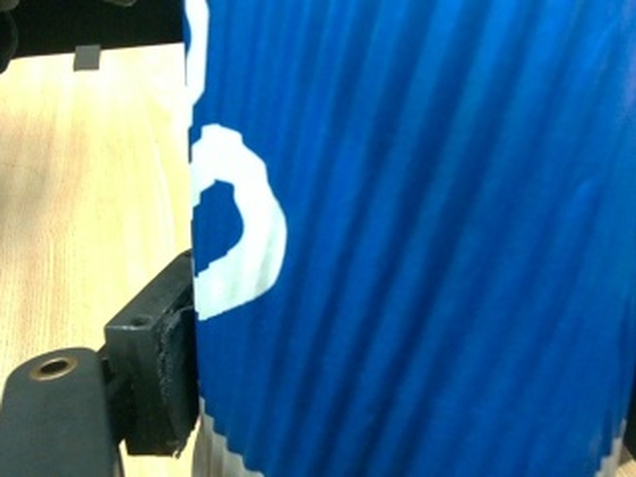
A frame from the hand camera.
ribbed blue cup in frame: Y.
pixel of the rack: Not visible.
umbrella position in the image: Can't see any umbrella.
